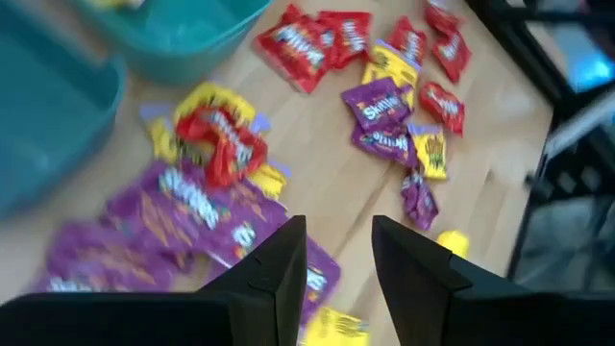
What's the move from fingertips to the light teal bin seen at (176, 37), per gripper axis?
13.8 cm to the left; 7.9 cm up; 22.3 cm forward.
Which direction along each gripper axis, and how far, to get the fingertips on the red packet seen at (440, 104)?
16.8 cm to the right; 0.3 cm up; 34.0 cm forward.
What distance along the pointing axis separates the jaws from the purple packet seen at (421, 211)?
23.3 cm.
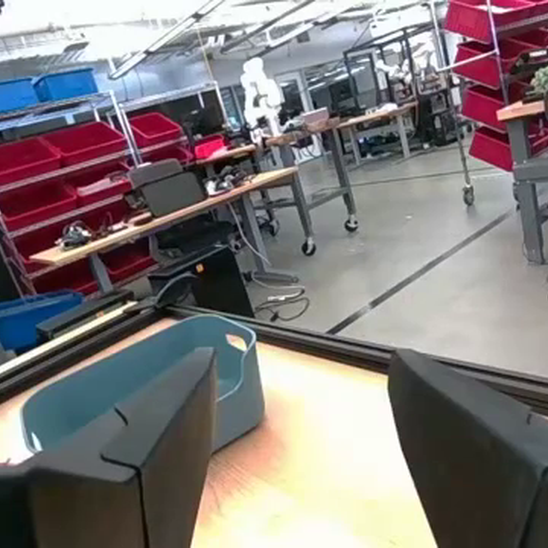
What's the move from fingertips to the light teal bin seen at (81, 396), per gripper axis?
16.7 cm to the left; 19.9 cm down; 27.9 cm forward.
